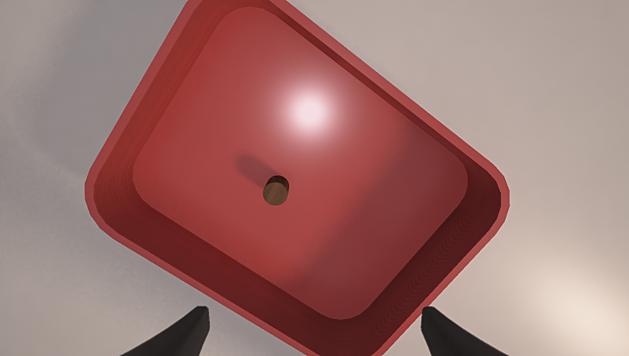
Prompt: How far in front of the tool tip does the cylinder located at (276, 190) sit along the gripper's axis, ignoring sideways offset, in cm?
Response: 18.6

Prompt: What is the current distance between the fingertips and the bin located at (339, 163), in cm?
Response: 21.2

Prompt: How far off are the gripper fingertips from the point at (351, 196), in cm?
Response: 21.5

Prompt: What's the spacing between the jaw tips and the point at (442, 243), in cm?
Response: 23.0

Prompt: Should the jaws be shifted right to match up with the cylinder located at (276, 190)? Write 1 for yes and 0 for no.
Response: 0

Prompt: Is 40cm more than the distance from the fingertips to the point at (443, 194)? Write 1 for yes and 0 for no.
Response: 1

